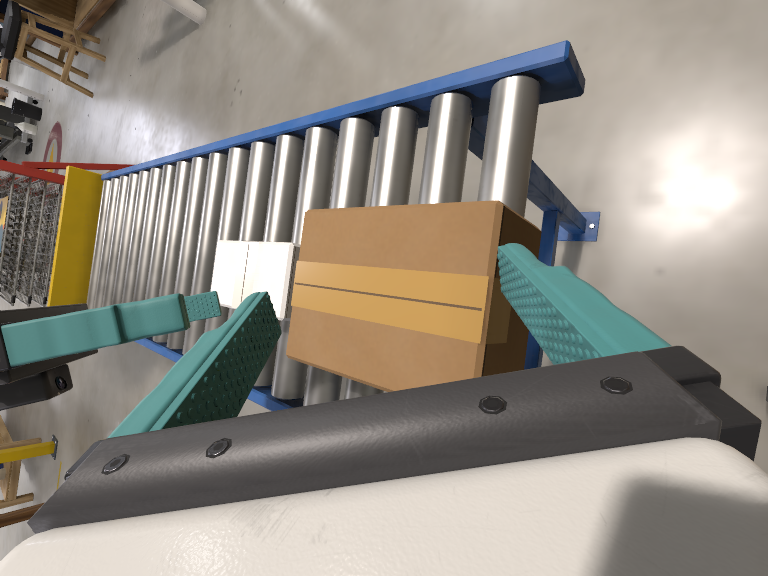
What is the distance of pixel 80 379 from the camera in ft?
12.120

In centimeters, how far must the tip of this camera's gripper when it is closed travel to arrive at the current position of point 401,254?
13.9

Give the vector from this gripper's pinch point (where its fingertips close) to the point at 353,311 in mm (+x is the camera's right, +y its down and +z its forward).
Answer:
(-28, 20, 163)

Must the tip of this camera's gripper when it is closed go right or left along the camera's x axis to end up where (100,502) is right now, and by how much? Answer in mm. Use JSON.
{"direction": "left", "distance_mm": 48}

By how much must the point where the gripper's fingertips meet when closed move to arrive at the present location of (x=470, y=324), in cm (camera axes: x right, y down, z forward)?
(6.2, 2.5, 9.0)

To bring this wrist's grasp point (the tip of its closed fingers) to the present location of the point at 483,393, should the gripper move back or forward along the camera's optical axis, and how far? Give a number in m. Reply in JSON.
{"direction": "back", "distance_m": 0.116}

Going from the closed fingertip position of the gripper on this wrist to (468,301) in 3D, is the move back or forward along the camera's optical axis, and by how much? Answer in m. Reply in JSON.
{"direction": "forward", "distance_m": 0.093}

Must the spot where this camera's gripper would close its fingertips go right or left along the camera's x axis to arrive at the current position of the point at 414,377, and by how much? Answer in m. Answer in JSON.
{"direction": "right", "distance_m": 0.024}

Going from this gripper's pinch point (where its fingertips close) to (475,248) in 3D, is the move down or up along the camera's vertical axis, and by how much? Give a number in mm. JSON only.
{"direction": "up", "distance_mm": 31}

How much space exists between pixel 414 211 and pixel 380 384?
14.8 centimetres

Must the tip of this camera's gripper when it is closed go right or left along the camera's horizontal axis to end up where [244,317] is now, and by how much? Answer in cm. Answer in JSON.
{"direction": "left", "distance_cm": 5.8}

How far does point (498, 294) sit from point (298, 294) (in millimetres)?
210

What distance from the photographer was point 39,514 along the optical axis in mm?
65

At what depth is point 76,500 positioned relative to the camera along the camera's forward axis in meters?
0.066

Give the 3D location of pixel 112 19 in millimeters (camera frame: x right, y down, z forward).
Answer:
(-2929, -2897, 4119)

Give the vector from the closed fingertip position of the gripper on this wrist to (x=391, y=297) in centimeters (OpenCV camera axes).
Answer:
(0.6, 0.6, 13.7)

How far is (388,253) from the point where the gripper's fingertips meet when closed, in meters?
0.148

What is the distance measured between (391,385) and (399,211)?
5.77 inches

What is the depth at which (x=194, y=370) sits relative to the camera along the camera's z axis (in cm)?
12.4

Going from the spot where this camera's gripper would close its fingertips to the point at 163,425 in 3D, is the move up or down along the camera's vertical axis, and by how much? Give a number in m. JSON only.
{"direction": "down", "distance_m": 0.034}
